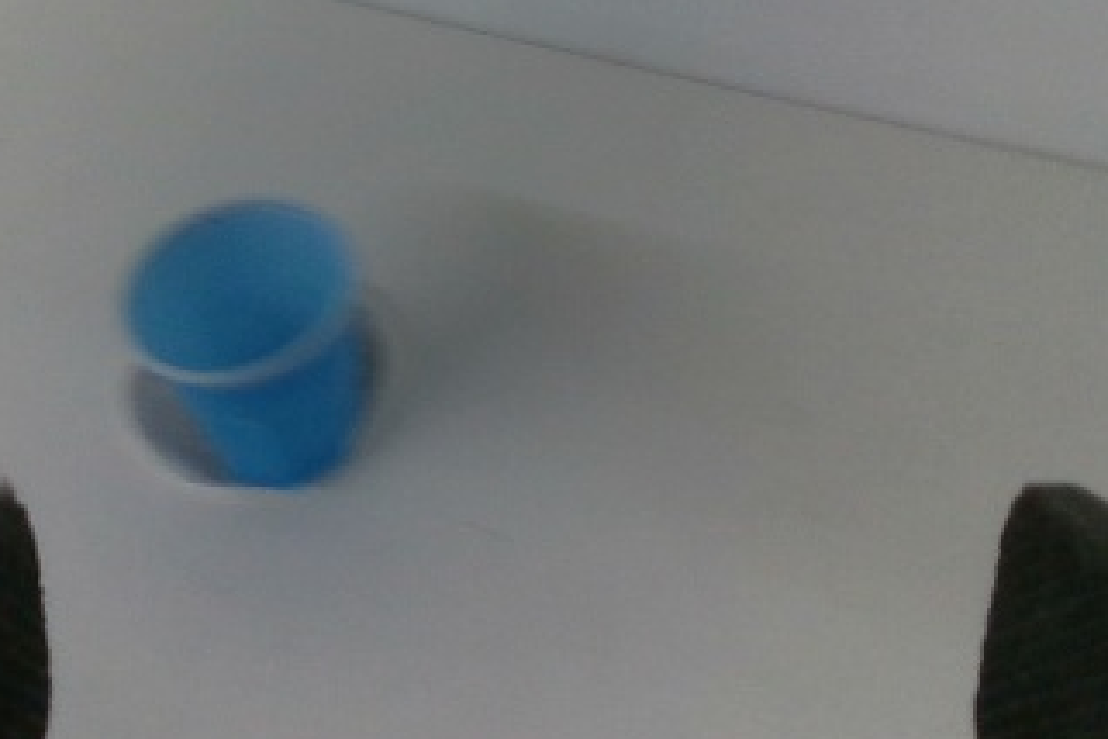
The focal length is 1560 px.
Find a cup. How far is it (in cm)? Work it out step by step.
Position in the image: (243, 329)
Endpoints: (233, 206), (258, 484)
Apparent size = √((258 − 233)² + (484 − 206)²) = 279 px
True size ≈ 9.2 cm
Distance from the camera = focal length × true size / apparent size = 1560 × 9.2 / 279 = 51.4 cm
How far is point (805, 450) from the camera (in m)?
0.512
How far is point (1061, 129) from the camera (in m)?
0.569
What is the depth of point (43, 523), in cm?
51.9
